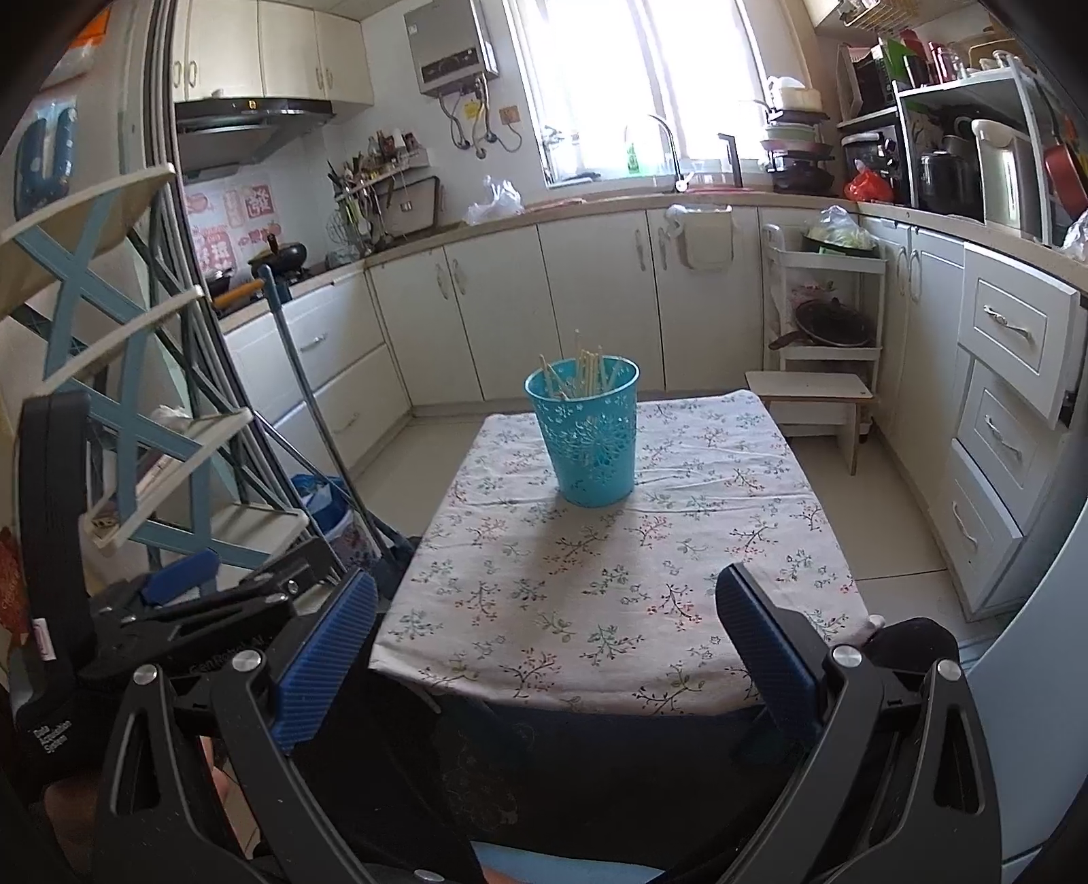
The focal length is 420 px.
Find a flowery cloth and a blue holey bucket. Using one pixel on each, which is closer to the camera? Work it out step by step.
Flowery cloth: pixel (538, 600), depth ≈ 41.8 cm
Blue holey bucket: pixel (587, 434), depth ≈ 46.4 cm
Depths: 41.8 < 46.4
Closer to the camera: flowery cloth
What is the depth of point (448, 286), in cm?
148.1
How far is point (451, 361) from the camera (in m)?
1.68
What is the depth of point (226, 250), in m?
1.27
